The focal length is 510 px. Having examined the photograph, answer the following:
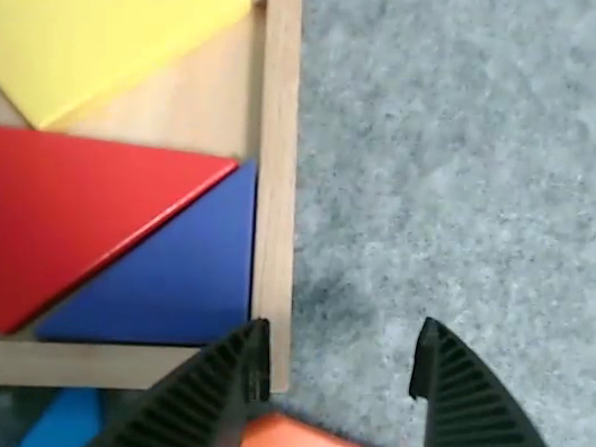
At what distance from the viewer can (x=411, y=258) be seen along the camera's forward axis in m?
0.152

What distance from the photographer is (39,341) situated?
0.126 metres

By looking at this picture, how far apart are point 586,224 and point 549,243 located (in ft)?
0.051

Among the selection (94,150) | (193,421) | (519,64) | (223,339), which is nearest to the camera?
(193,421)

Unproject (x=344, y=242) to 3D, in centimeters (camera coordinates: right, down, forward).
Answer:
(1.4, 0.6, 14.9)

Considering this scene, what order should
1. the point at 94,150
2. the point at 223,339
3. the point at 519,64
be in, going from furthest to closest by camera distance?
the point at 519,64, the point at 94,150, the point at 223,339

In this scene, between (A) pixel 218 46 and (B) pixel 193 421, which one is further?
(A) pixel 218 46

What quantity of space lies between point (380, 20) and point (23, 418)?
0.502 feet

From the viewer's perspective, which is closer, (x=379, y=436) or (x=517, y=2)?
(x=379, y=436)

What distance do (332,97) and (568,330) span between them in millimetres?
103

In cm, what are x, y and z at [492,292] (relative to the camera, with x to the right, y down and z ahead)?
(6.0, 2.1, 15.5)

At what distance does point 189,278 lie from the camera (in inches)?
5.18

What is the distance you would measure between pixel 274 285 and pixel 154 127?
0.056m

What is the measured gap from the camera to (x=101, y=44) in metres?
0.139

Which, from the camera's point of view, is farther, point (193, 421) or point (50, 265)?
point (50, 265)

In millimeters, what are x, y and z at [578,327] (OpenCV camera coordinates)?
(88, 32, 157)

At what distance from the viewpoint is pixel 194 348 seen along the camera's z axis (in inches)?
5.05

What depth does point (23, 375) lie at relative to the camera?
120 millimetres

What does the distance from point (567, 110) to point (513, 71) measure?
0.023 metres

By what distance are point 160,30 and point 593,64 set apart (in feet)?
0.477

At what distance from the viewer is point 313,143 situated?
154mm

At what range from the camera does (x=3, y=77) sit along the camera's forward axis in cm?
13.3

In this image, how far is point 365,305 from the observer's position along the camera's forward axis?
0.481 feet
